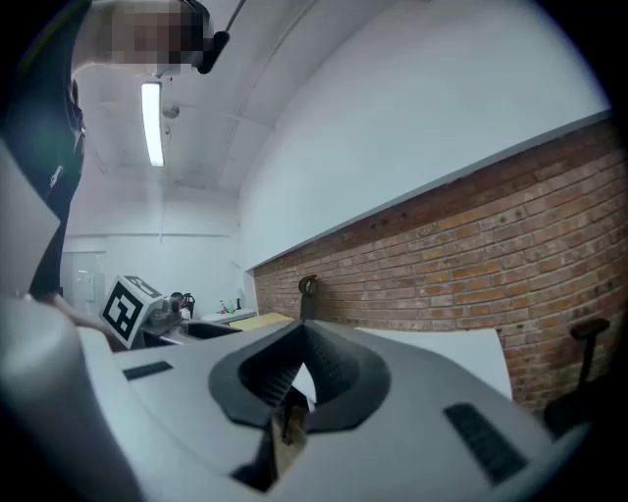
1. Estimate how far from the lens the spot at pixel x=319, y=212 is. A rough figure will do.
99 cm
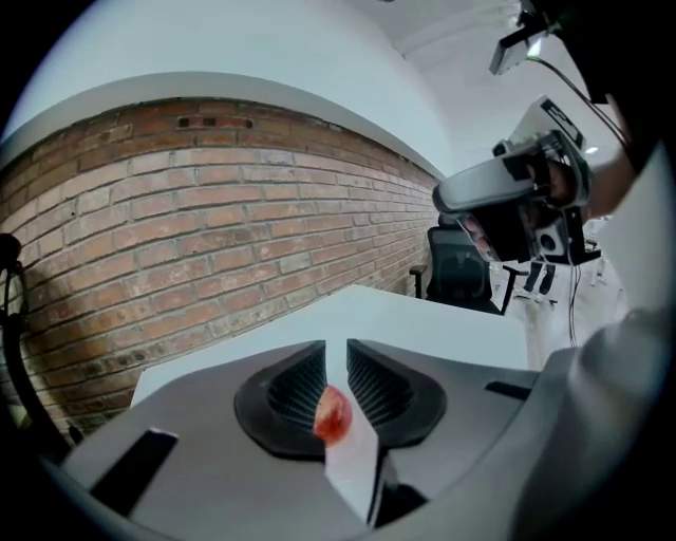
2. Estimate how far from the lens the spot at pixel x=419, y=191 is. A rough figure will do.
114 cm
